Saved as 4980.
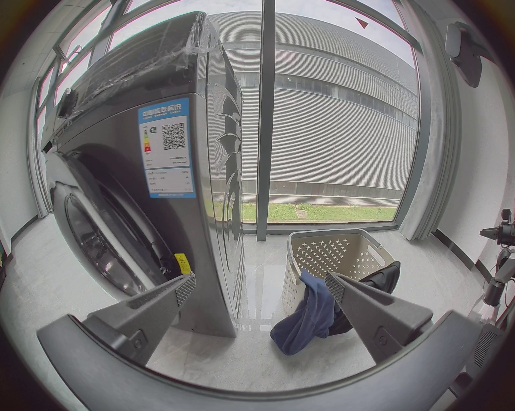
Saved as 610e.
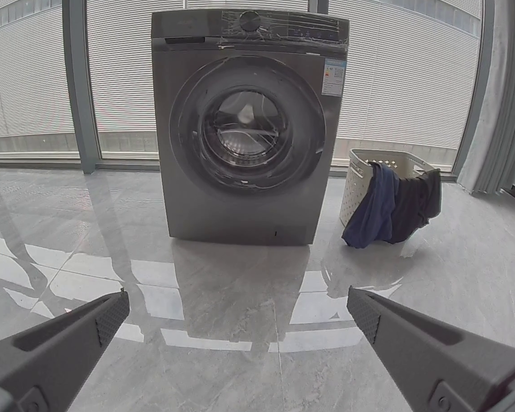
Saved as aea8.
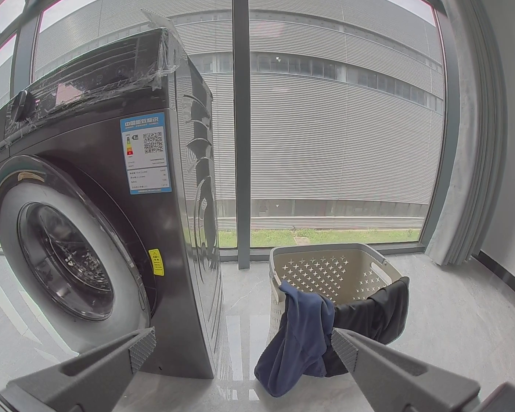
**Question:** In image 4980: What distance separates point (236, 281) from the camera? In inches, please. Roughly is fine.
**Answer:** around 16 in

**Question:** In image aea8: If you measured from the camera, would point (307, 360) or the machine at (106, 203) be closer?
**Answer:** the machine at (106, 203)

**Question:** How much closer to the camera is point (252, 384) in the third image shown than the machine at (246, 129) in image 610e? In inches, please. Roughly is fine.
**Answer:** 10 in

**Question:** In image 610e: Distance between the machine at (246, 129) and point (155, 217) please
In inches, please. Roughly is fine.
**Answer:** around 26 in

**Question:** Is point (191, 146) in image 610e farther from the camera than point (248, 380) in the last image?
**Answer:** yes

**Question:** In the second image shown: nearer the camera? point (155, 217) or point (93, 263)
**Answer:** point (93, 263)

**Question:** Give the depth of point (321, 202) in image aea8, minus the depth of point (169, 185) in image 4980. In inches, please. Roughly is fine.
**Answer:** 40 in

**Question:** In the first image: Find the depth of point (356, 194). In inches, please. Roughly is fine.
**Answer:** around 40 in

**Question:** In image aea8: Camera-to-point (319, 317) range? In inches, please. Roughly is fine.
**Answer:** around 14 in

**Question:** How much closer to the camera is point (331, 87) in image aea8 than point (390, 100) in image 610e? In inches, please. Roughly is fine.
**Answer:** 18 in

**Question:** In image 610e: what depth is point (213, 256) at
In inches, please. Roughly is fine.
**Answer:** around 35 in

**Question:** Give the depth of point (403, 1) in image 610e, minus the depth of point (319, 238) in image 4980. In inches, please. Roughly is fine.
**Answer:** 21 in

